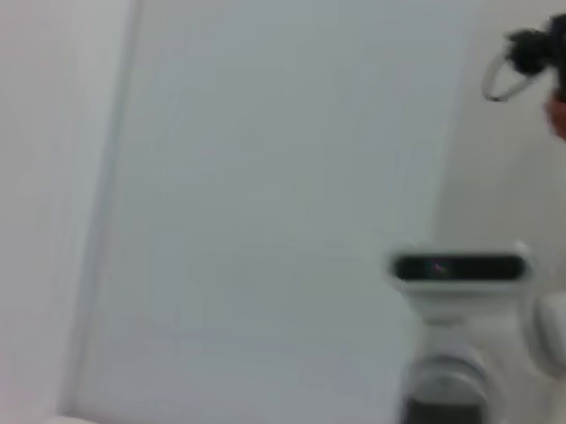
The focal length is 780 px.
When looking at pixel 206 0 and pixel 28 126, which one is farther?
pixel 206 0

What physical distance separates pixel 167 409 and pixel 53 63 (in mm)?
424

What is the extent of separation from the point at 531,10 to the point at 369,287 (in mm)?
1387

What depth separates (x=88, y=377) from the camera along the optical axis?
96.4 centimetres

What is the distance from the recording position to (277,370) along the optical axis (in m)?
0.915

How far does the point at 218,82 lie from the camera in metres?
0.947

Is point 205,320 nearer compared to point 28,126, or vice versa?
point 28,126

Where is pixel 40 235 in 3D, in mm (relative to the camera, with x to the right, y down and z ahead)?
(-262, 26, 845)

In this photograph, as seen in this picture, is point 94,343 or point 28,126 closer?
point 28,126

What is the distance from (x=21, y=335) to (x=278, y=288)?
289 millimetres

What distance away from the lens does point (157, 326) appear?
3.110ft

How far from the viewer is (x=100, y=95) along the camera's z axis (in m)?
0.928

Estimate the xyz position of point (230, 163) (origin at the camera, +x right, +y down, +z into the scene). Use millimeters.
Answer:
(-63, -58, 939)

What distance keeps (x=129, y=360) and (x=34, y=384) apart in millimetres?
116

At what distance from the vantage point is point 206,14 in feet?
3.123

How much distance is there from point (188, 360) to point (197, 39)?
1.278 feet

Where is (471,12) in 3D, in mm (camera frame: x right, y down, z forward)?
(216, -230, 906)

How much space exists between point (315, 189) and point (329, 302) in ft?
0.437

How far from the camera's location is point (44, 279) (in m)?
0.870

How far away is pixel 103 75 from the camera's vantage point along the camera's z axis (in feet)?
3.027

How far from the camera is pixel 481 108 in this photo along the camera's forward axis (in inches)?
81.57
